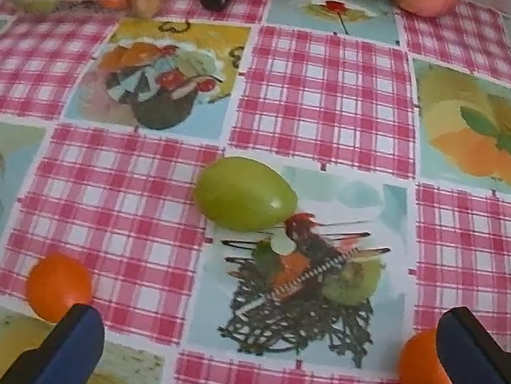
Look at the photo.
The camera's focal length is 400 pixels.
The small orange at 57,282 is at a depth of 0.17 meters.
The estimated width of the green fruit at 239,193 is 0.05 meters.
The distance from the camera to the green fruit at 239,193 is 0.20 meters.
